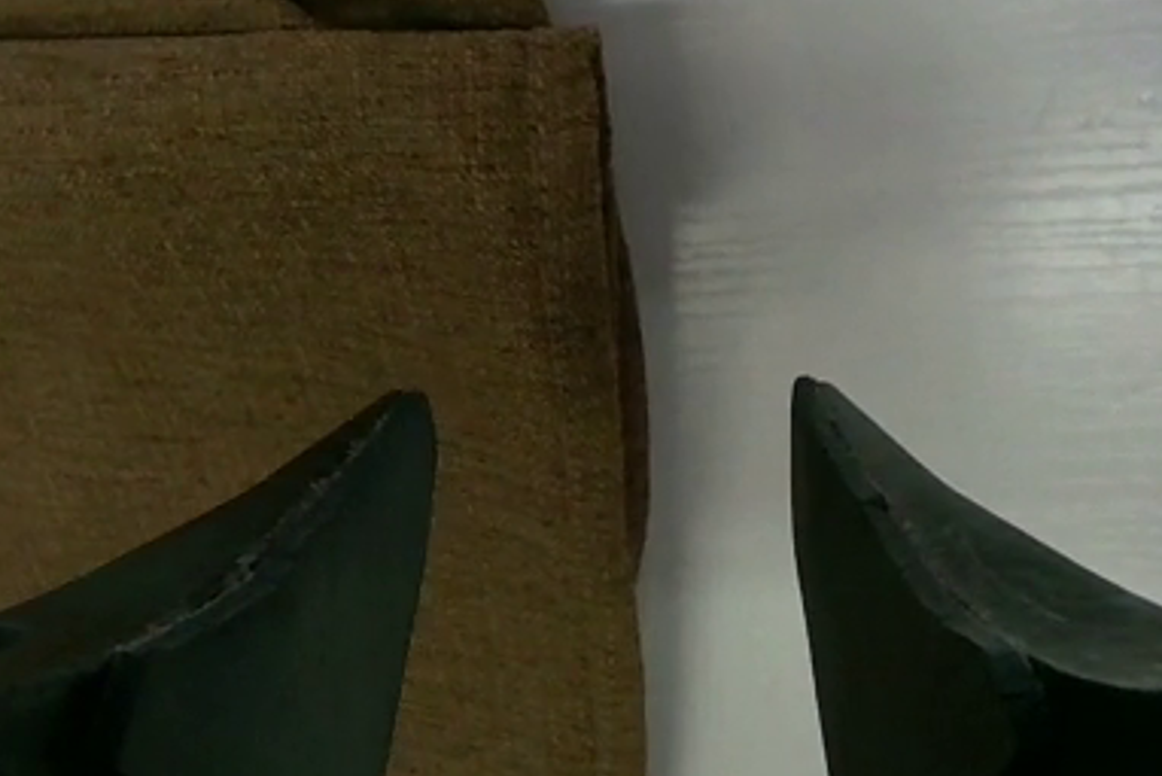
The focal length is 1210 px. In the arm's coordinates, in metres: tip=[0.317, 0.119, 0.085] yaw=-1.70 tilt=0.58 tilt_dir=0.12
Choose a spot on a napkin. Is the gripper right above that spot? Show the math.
Napkin: pixel (68, 251)
Spot straight below the gripper: (675, 264)
Error right in the image: about -0.102 m
Error up in the image: about 0.004 m
Image right, in the arm's axes = (cos(yaw), sin(yaw)) = (cos(-1.70), sin(-1.70)) = (-0.129, -0.992)
Image up, in the arm's axes = (-sin(yaw), cos(yaw)) = (0.992, -0.129)
Move = error right * image right + error up * image up = -0.102 * (-0.129, -0.992) + 0.004 * (0.992, -0.129) = (0.017, 0.101) m
Goal = tip + move = (0.317, 0.119) + (0.017, 0.101) = (0.334, 0.220) m
Distance to move = sqrt(0.017^2 + 0.101^2) = 0.102 m
Lined up (within 0.02 m)? 0.102 >= 0.02, so no
